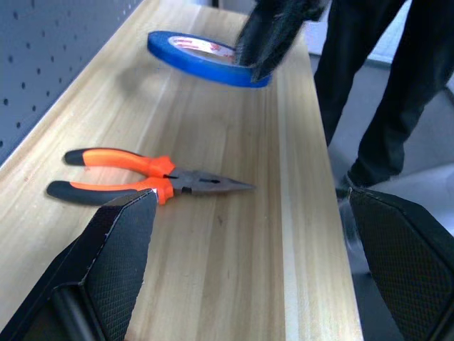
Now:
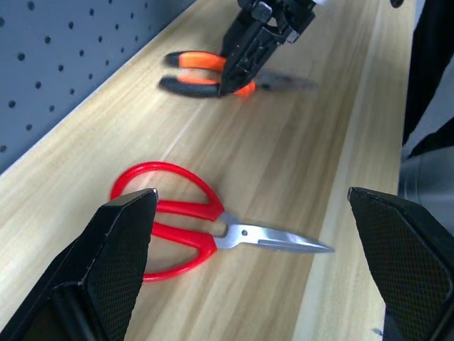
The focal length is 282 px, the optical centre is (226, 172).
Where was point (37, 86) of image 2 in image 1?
out of view
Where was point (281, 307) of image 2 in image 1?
out of view
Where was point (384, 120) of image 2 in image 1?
[313, 180]
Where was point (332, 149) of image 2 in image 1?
[272, 235]
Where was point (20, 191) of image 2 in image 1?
out of view
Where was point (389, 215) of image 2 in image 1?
on the gripper
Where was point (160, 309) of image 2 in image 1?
out of view
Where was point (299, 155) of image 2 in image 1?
[238, 255]
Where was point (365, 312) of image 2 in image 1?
out of view
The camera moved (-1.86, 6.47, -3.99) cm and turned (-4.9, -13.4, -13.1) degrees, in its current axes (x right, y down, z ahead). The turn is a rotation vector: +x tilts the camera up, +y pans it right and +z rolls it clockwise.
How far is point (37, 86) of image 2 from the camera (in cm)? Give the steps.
In image 1: out of view, so can't triangulate
Depth by eye ≈ 21.9 cm
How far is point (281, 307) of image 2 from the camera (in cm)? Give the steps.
In image 1: out of view, so can't triangulate
Depth by eye ≈ 17.8 cm
